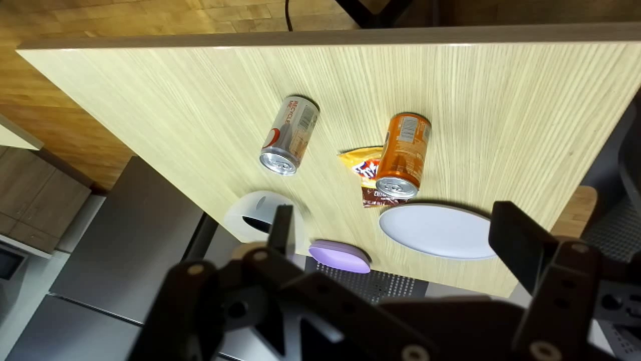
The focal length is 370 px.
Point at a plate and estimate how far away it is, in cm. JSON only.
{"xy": [441, 229], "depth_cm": 73.9}
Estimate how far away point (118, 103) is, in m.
0.68
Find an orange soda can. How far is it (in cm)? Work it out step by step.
Pixel: (399, 173)
Endpoints: (394, 197), (412, 113)
Apparent span = √((412 − 394)² + (197 − 113)²) = 86 px
Actual span ≈ 10.8 cm
Distance from the camera = focal length × actual span ÷ apparent span = 370 × 10.8 ÷ 86 = 46.5 cm
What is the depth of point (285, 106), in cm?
49.6
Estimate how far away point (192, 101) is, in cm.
59.8
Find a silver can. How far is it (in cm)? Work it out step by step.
Pixel: (292, 128)
Endpoints: (275, 172), (303, 97)
Apparent span = √((303 − 275)² + (172 − 97)²) = 80 px
Actual span ≈ 10.7 cm
Distance from the camera = focal length × actual span ÷ apparent span = 370 × 10.7 ÷ 80 = 49.5 cm
